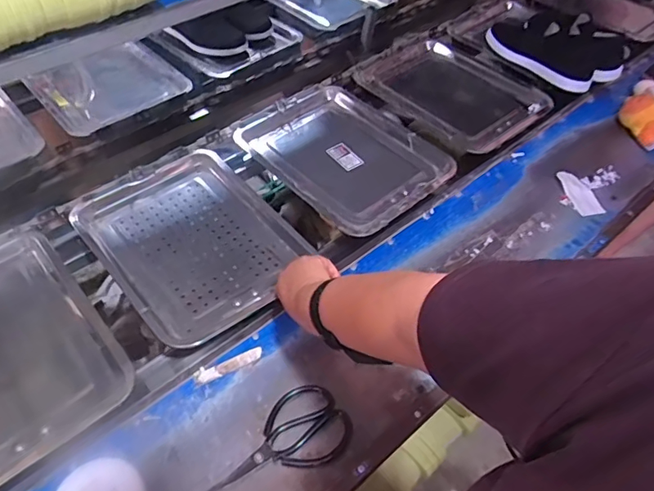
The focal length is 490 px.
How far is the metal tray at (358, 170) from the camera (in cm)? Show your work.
Edge pixels: (281, 100), (409, 209)
Actual span ≈ 31.6 cm
Span in pixels = √((409 - 281)² + (209 - 100)²) = 168 px
Distance = focal length · actual span / span in pixels = 490 · 31.6 / 168 = 92.2 cm
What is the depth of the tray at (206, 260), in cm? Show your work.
Edge pixels: (148, 173), (252, 314)
Actual span ≈ 27.9 cm
Span in pixels = √((252 - 148)² + (314 - 173)²) = 175 px
Distance = focal length · actual span / span in pixels = 490 · 27.9 / 175 = 78.1 cm
